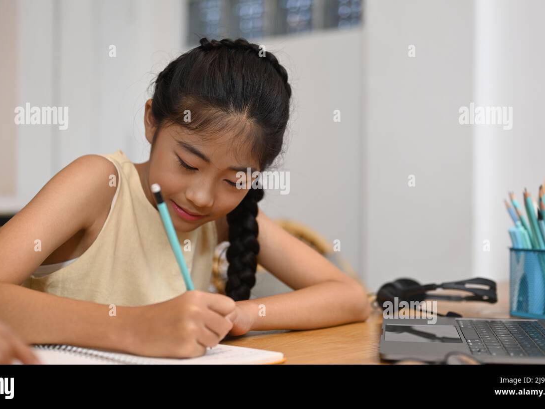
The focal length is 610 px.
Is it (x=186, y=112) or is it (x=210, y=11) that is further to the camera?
(x=210, y=11)

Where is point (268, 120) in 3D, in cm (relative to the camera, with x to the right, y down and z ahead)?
(-1, -13, 94)

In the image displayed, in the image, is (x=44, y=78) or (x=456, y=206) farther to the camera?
(x=44, y=78)

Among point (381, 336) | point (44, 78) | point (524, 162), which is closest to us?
point (381, 336)

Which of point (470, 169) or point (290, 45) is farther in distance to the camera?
point (290, 45)

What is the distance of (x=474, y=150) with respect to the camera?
233 cm

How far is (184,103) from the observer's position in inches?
36.4

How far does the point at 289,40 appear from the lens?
115 inches

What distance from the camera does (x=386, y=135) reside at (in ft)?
8.23

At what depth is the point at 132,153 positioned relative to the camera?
3204mm

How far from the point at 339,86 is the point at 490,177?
78 cm

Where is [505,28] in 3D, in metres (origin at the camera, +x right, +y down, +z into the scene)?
(0.91, -0.68, 2.40)

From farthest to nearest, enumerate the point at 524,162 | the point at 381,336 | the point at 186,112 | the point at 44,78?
1. the point at 44,78
2. the point at 524,162
3. the point at 186,112
4. the point at 381,336

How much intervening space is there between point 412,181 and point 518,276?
145 centimetres

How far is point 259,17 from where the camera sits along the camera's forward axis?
3.03m

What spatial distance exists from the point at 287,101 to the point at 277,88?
4 centimetres

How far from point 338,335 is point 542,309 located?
369mm

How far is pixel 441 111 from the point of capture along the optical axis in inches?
94.5

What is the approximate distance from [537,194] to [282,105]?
1660mm

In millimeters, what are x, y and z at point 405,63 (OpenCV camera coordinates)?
(534, -568, 2472)

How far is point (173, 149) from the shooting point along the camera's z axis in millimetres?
888

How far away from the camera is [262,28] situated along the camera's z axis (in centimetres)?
303

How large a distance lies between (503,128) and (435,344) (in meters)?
1.89
